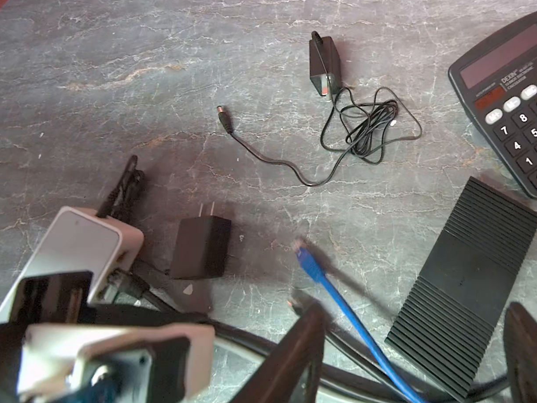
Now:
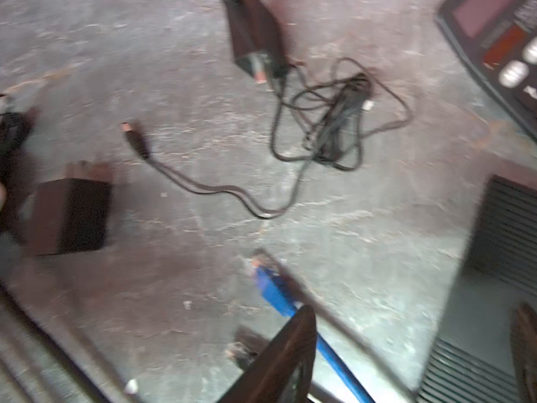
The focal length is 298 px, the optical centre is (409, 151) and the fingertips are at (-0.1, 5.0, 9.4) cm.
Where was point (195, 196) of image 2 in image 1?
[260, 164]
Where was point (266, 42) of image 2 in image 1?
[333, 70]
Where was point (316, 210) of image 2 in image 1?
[345, 187]
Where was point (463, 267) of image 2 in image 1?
[442, 238]
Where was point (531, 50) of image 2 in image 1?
[507, 103]
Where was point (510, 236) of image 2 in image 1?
[477, 218]
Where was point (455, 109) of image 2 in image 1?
[453, 135]
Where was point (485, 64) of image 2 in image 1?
[476, 107]
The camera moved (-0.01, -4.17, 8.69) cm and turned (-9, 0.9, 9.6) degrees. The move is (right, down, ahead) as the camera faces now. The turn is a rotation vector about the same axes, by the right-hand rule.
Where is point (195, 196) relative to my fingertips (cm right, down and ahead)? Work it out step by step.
In image 1: (260, 164)
Lens distortion: small
Without the rotation = (260, 164) rotated by (9, -0.9, -9.6) degrees = (255, 143)
Shift in x = 255 - 195 = 60 px
Pixels from centre = 255 - 409 = -154 px
Depth = (focal length * move right - pixels from centre * move ahead) / shift = (298 * (-0.01) - (-154) * 8.69) / 60 = (-2.98 - (-1338.26)) / 60 = 1335.28 / 60 = 22.3 cm
Right of the camera ~ -16.1 cm
Down from the camera ~ 3.2 cm
From the fingertips = (right, down, depth) - fingertips = (-16.1, 3.2, 22.3) - (-0.1, 5.0, 9.4) = (-16.0, -1.8, 12.9) cm
Between the fingers? no
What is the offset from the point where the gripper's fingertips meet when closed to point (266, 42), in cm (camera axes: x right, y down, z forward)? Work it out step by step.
In image 1: (333, 70)
Lens distortion: small
Without the rotation = (333, 70) rotated by (9, -0.9, -9.6) degrees = (306, 32)
Shift in x = 306 - 266 = 40 px
Pixels from centre = 306 - 409 = -103 px
Depth = (focal length * move right - pixels from centre * move ahead) / shift = (298 * (-0.01) - (-103) * 8.69) / 40 = (-2.98 - (-895.07)) / 40 = 892.09 / 40 = 22.3 cm
Right of the camera ~ -10.7 cm
Down from the camera ~ -7.6 cm
From the fingertips = (right, down, depth) - fingertips = (-10.7, -7.6, 22.3) - (-0.1, 5.0, 9.4) = (-10.6, -12.6, 12.9) cm
Between the fingers? no
